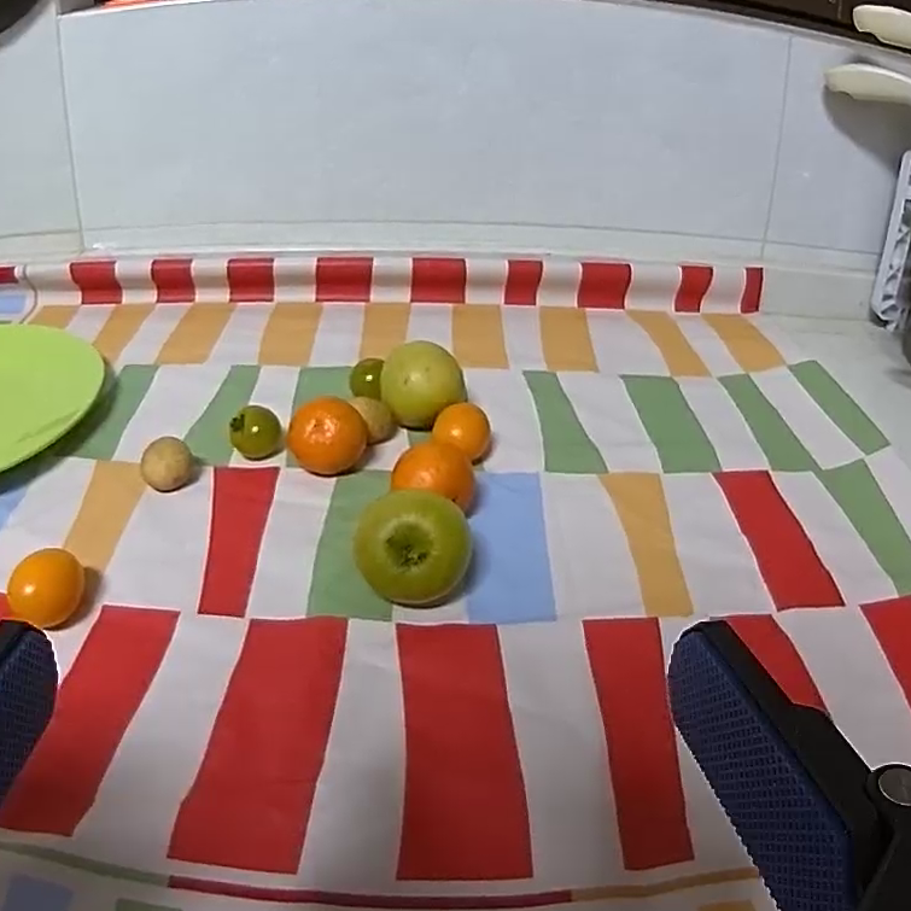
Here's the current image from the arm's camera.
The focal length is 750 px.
**Can I get the width of the green apple at column 409, row 539? Reply in plain English.**
Probably around 4.7cm.

**Camera-to-green apple at column 409, row 539 range? Reply in plain English.**
That's 29.7cm.

**Not the pixel distance, the real one: how far is the small tan fruit at column 168, row 463 from the striped cloth at column 322, row 860? Reply in plain English.**
Estimated: 22.2cm.

**I'm trying to tell which is farther from the camera, the small tan fruit at column 168, row 463 or the striped cloth. Reply in plain English.**
The small tan fruit is deeper.

